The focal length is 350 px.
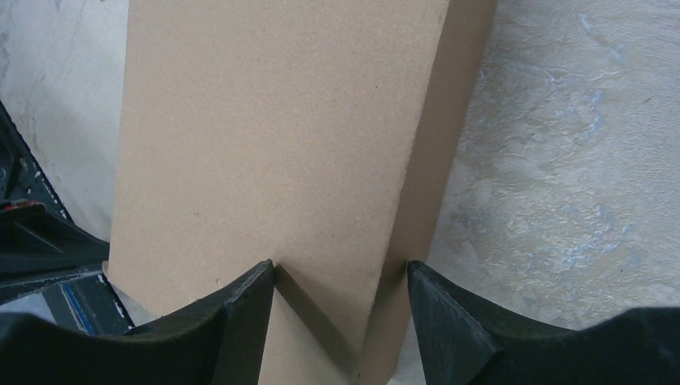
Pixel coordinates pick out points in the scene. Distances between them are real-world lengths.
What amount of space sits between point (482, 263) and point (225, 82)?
5.86 inches

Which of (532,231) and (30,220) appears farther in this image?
(30,220)

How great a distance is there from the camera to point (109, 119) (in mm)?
328

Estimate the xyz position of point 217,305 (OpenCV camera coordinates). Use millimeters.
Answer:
(-34, 29, 93)

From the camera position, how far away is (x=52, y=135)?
0.392 meters

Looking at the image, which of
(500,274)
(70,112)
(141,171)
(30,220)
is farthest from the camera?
(70,112)

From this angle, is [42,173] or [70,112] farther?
[42,173]

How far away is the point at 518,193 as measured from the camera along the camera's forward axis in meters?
0.159

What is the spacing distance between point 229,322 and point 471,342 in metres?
0.059

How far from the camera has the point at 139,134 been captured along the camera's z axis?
0.196 metres

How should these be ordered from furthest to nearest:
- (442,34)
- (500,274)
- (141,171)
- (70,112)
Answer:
(70,112) > (141,171) > (500,274) > (442,34)

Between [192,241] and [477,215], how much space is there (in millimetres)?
144

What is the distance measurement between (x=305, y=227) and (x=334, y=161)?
1.16 inches

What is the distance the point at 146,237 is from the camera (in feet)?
0.651

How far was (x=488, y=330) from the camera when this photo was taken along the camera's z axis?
0.073 meters

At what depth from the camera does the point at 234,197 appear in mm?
160

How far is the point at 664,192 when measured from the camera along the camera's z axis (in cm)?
13.3

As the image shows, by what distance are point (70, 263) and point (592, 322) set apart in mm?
316

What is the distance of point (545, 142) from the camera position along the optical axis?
15.2 centimetres

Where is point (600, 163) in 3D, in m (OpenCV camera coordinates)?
(0.106, -0.014, 0.143)

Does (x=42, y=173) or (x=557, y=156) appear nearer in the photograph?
(x=557, y=156)

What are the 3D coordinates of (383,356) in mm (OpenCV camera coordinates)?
(18, 75, 162)

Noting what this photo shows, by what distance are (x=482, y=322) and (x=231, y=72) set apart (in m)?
0.143
